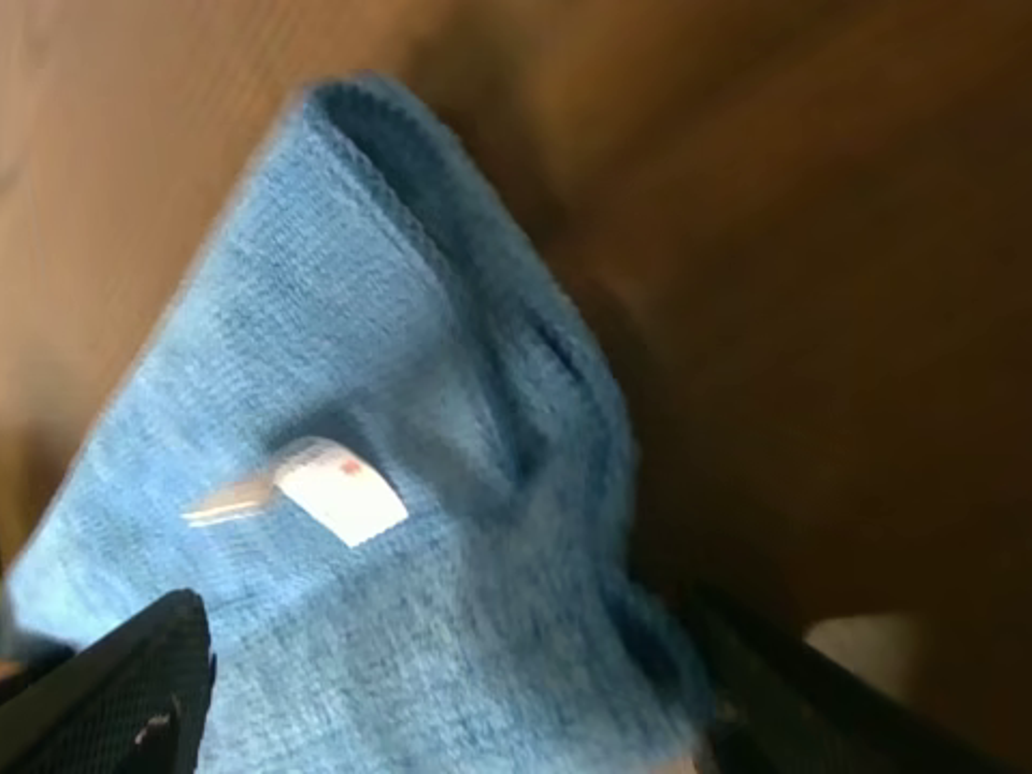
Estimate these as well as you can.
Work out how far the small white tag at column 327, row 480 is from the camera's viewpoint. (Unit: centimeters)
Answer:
12.7cm or so.
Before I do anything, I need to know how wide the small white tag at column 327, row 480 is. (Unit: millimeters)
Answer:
The small white tag at column 327, row 480: about 22mm.
